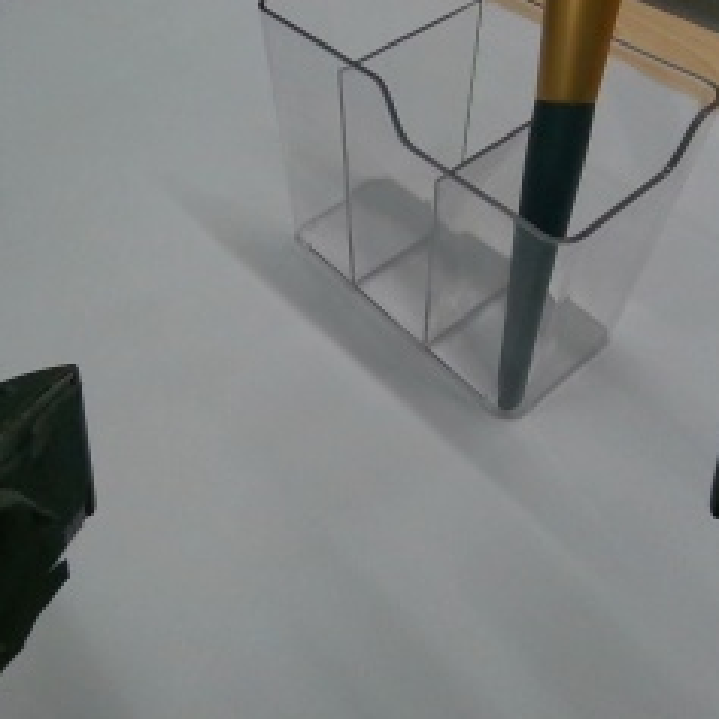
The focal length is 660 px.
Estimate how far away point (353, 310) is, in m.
0.262
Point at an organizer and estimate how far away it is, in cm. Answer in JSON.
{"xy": [405, 74], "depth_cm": 20.8}
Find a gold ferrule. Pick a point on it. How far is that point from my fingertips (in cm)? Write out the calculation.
Where the fingertips would meet: pixel (390, 399), depth ≈ 11.2 cm
Gold ferrule: pixel (583, 43), depth ≈ 17.1 cm
Ahead = object depth - fingertip depth = 17.1 - 11.2 = 5.9 cm
Right of the fingertips ≈ 5.5 cm
Down from the fingertips ≈ -8.9 cm
Total distance = √(ahead² + right² + down²) = √(5.9² + 5.5² + (-8.9)²) = 12.0 cm
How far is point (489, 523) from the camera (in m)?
0.209
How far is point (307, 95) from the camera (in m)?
0.211
